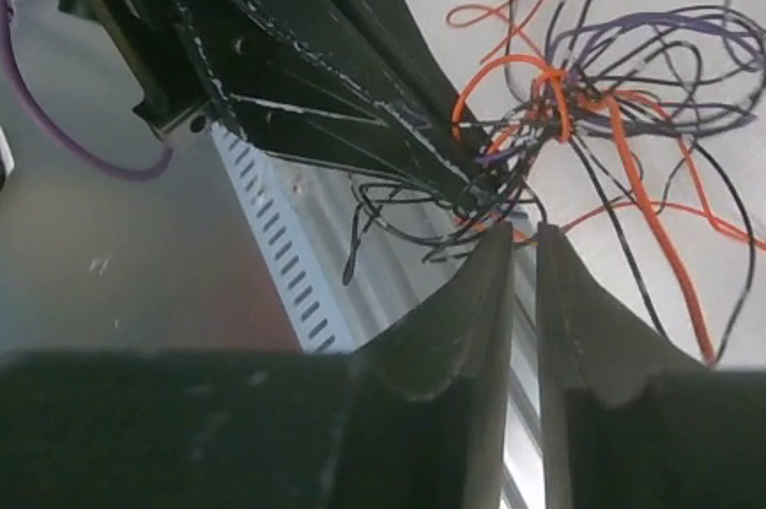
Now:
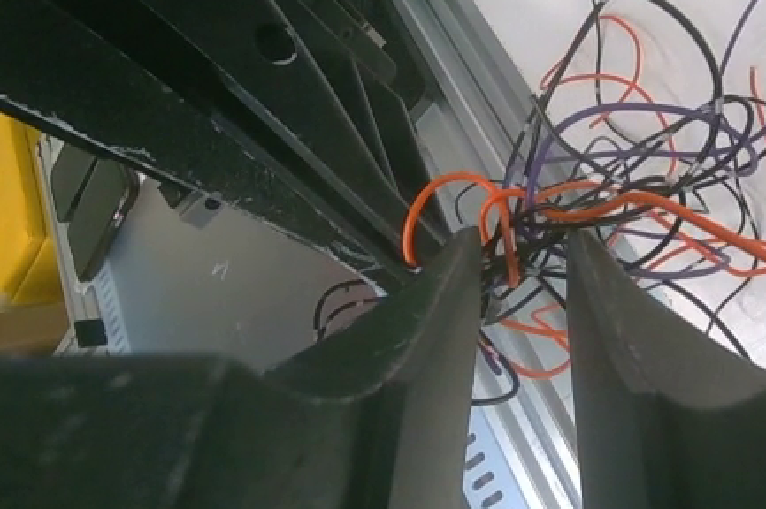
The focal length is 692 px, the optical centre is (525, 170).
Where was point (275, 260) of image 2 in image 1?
[165, 252]
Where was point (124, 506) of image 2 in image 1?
on the gripper
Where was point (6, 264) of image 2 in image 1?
out of view
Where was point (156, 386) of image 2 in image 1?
on the gripper
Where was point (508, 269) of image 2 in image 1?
on the gripper
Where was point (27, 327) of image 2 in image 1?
out of view
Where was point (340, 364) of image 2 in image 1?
on the gripper
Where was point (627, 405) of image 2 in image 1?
on the gripper
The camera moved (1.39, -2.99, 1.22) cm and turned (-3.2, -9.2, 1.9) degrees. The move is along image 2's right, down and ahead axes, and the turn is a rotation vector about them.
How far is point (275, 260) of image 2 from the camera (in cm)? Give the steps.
Same point in image 1: (165, 252)
Lens distortion: small
Without the rotation = (165, 252) rotated by (3.2, 9.2, -1.9) degrees = (300, 218)
Parallax in y = 218 − 260 = -42 px
Pixels from centre = 218 − 170 = 48 px
Depth = (focal length × move down − pixels from centre × move ahead) ÷ parallax = (692 × (-2.99) − 48 × 1.22) ÷ (-42) = (-2069.08 − 58.56) ÷ (-42) = -2127.64 ÷ (-42) = 50.7 cm
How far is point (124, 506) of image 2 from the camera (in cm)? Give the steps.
Same point in image 1: it moves with the camera, so can't triangulate
Estimated depth ≈ 2.9 cm
